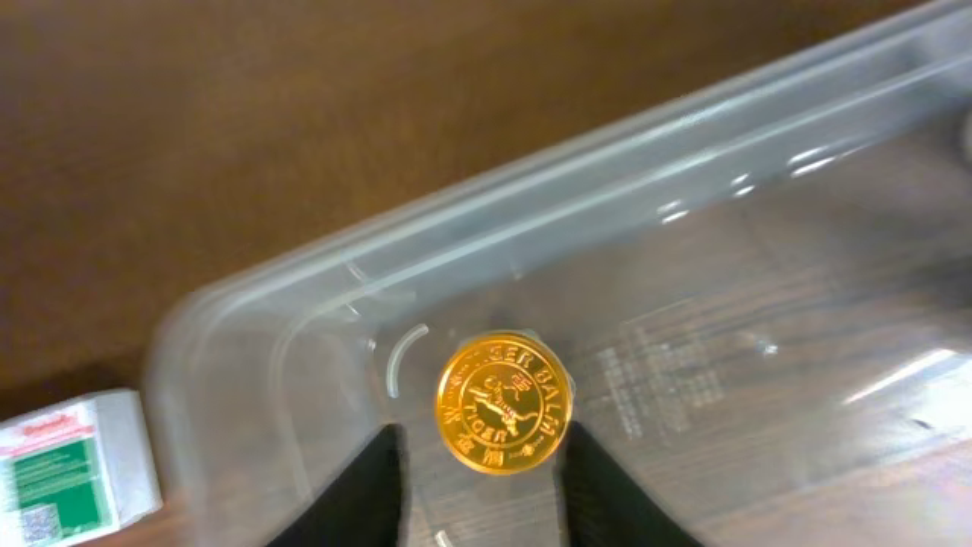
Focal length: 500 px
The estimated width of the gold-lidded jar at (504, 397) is 0.037 m.
